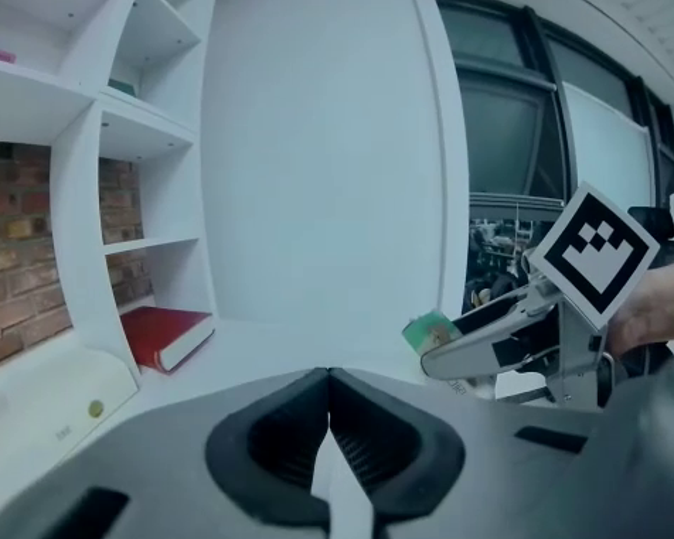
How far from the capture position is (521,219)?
39.57 inches

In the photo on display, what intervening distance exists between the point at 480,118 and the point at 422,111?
704mm

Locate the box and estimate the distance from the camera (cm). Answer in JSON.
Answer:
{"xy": [428, 330], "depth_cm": 18.9}

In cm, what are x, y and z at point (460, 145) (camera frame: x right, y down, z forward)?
(47.6, -47.0, 68.5)

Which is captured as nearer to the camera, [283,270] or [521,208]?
[283,270]

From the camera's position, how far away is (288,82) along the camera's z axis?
656mm

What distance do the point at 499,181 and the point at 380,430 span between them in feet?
5.108

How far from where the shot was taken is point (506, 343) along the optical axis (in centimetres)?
13.3

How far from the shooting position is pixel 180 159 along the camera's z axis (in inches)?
17.37

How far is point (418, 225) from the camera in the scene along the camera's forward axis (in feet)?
2.521

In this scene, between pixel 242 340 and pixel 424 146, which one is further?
pixel 424 146

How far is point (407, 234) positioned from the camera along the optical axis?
0.777 meters

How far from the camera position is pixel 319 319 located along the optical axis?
2.847ft

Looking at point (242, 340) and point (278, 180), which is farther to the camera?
point (278, 180)

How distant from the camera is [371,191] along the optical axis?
744 millimetres

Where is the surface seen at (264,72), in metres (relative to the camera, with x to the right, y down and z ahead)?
(-0.286, -0.799, 0.647)

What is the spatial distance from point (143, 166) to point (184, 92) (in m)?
0.244

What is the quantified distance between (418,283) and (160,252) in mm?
893
